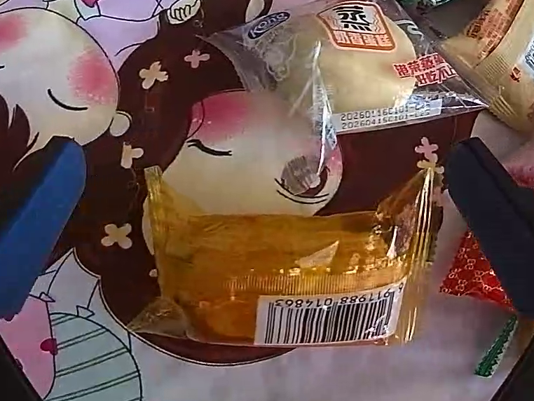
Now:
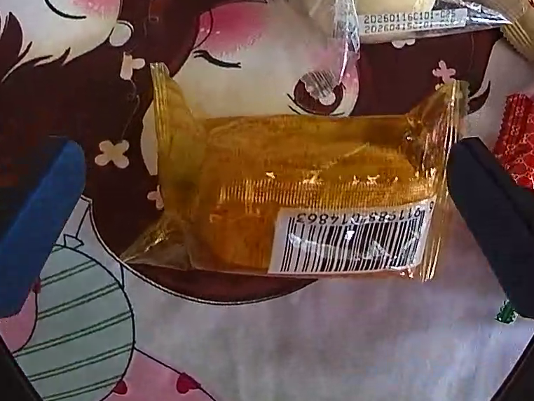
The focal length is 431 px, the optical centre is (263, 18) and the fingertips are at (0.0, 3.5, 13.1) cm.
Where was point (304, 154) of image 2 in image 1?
[282, 249]
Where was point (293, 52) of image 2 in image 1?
[281, 138]
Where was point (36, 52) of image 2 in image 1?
[43, 142]
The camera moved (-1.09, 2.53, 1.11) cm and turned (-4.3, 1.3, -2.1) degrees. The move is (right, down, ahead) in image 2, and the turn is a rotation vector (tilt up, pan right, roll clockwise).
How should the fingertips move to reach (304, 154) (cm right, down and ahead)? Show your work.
In image 1: (282, 249)
Lens distortion: too large to triangulate
Depth ≈ 11.2 cm
Right of the camera = (x - centre x) * depth / focal length = (304 - 263) * 11.2 / 431 = 1.1 cm
Down from the camera = (y - centre y) * depth / focal length = (154 - 18) * 11.2 / 431 = 3.5 cm
From the fingertips = (right, down, depth) - fingertips = (1.1, 3.5, 11.2) - (0.0, 3.5, 13.1) = (1.1, 0.0, -1.9) cm
Would the fingertips close on that exact spot? yes
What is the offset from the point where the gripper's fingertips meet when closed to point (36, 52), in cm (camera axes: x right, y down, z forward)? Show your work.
In image 1: (43, 142)
Lens distortion: too large to triangulate
Depth ≈ 15.9 cm
Right of the camera ≈ -9.3 cm
Down from the camera ≈ 1.4 cm
From the fingertips = (right, down, depth) - fingertips = (-9.3, 1.4, 15.9) - (0.0, 3.5, 13.1) = (-9.3, -2.1, 2.8) cm
Would the fingertips close on that exact spot? no
